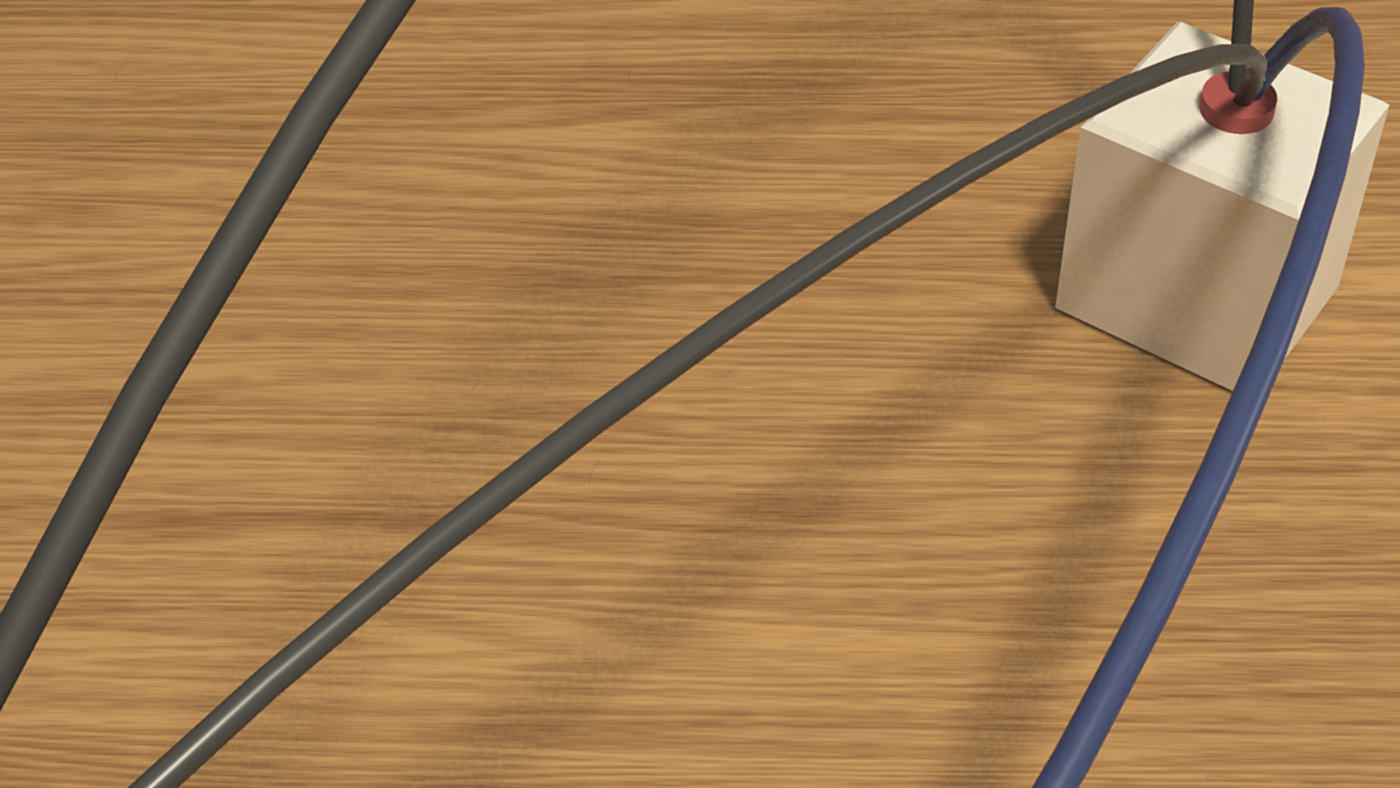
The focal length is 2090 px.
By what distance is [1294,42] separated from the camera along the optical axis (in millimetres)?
500

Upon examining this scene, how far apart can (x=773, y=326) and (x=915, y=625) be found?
10.6 cm

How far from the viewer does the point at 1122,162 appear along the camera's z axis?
1.721ft

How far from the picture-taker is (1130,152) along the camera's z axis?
521mm

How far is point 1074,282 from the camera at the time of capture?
0.563m

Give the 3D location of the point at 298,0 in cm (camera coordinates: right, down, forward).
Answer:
(-13.1, -12.8, 68.0)

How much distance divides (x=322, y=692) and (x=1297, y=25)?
0.281 m

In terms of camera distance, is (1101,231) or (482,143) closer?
(1101,231)

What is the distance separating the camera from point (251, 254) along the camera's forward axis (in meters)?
0.236

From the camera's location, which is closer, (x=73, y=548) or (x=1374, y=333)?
(x=73, y=548)

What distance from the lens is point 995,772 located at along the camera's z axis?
479 mm

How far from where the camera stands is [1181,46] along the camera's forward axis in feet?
1.780

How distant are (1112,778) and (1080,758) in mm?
170

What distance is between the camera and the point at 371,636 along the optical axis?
0.510 meters

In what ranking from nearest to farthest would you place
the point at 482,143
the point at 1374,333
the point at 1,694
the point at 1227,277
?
the point at 1,694, the point at 1227,277, the point at 1374,333, the point at 482,143

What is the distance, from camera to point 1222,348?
21.43 inches

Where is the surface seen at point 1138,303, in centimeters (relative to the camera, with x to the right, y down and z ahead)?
(11.6, -2.4, 55.3)

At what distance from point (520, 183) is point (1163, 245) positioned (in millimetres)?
193

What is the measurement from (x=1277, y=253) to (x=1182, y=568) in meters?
0.199

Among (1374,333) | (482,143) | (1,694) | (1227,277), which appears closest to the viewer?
(1,694)

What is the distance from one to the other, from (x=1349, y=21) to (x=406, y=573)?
26.5 cm

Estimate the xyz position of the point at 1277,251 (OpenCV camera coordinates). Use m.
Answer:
(0.142, -0.035, 0.511)
